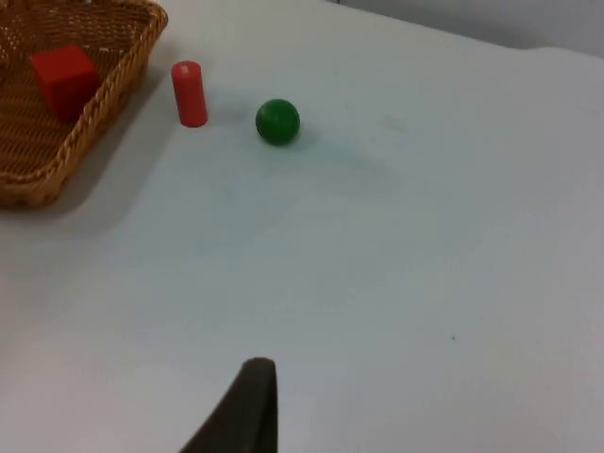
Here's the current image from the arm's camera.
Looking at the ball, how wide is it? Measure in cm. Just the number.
4.3

